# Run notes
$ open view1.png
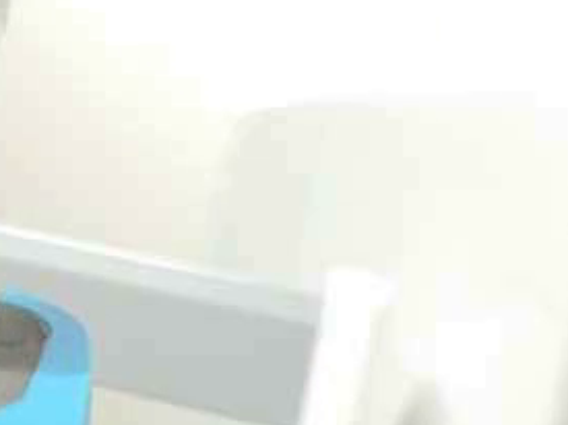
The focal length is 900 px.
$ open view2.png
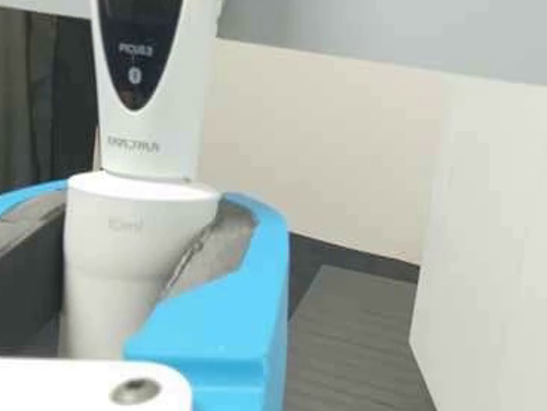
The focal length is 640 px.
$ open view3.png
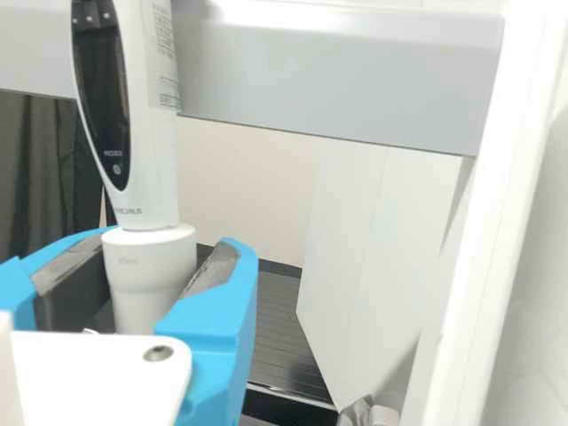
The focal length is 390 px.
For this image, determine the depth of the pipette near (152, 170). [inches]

4.5 inches.

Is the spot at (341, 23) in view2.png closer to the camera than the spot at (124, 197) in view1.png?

Yep.

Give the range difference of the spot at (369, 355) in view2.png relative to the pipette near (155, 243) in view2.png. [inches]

18.1 inches.

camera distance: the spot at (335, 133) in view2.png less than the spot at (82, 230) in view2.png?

Nope.

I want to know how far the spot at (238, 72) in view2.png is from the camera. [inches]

41.2 inches.

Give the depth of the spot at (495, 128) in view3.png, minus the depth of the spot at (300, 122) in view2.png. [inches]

-35.2 inches.

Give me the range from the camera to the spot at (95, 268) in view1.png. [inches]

12.8 inches.

